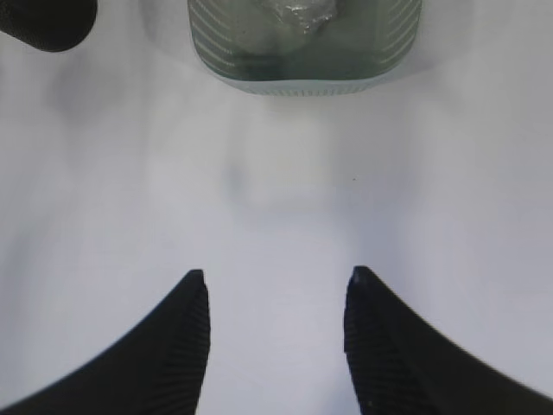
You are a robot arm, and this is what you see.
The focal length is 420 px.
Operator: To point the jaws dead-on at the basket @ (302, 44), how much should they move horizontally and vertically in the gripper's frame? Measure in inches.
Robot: right by 1.2 / up by 1.4
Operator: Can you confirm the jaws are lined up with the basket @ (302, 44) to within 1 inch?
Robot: no
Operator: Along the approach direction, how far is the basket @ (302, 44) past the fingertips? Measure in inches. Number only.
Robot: 11.1
